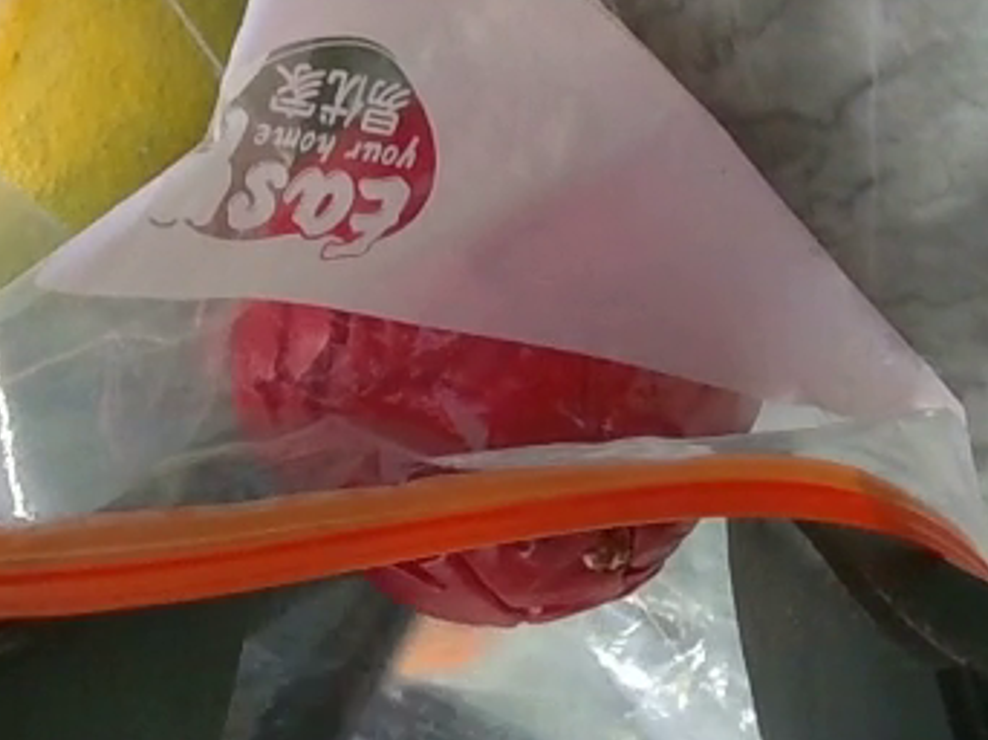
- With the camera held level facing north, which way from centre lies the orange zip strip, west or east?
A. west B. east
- A
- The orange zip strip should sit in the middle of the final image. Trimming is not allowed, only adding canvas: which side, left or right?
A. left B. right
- A
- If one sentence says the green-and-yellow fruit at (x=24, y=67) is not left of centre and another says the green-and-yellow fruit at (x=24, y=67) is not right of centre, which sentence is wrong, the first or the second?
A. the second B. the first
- B
